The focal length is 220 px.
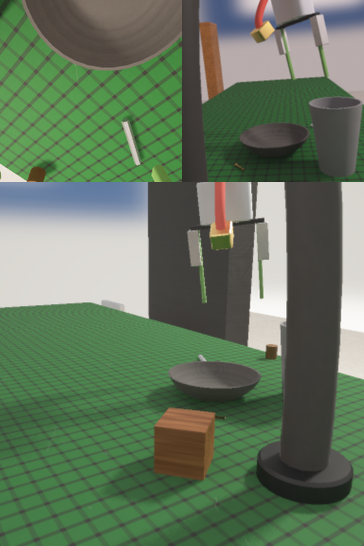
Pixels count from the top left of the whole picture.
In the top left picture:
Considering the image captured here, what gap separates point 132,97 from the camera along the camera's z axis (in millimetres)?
250

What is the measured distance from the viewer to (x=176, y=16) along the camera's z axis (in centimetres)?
19.0

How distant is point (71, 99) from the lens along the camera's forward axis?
255 mm

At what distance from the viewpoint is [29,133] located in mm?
281

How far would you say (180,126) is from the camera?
26.5 cm

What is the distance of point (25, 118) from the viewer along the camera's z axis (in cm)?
27.0
